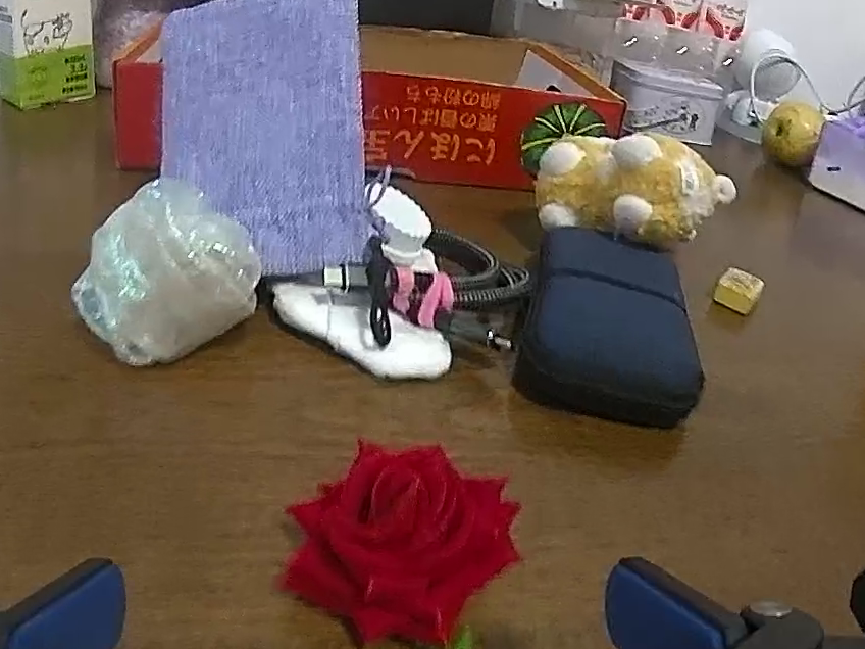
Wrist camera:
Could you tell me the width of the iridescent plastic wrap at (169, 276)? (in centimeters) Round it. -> 6
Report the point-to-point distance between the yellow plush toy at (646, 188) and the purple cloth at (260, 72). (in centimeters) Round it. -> 18
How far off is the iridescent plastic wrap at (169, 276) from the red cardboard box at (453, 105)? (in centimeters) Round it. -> 26
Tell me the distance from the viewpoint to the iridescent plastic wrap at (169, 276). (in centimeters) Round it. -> 26
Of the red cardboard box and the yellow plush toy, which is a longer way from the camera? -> red cardboard box
